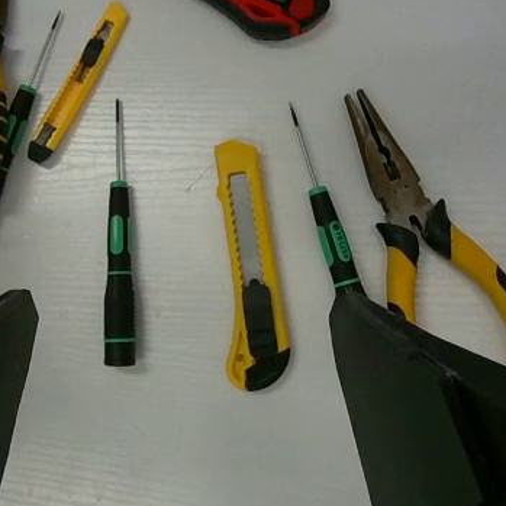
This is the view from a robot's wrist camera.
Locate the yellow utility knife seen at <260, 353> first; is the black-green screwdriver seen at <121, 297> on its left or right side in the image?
left

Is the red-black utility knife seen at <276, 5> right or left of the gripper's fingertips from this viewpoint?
right

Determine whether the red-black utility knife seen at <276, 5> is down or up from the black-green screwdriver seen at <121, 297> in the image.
up

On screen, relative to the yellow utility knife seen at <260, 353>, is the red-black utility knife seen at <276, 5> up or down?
up

